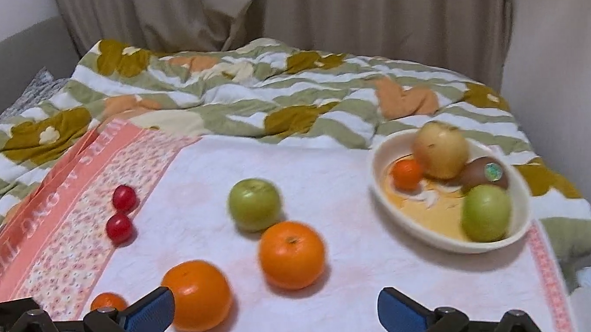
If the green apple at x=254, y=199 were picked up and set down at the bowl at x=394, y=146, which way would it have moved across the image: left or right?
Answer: right
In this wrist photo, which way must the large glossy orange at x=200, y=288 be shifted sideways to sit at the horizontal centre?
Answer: right
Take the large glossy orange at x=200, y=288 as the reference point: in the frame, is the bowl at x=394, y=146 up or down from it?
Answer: up
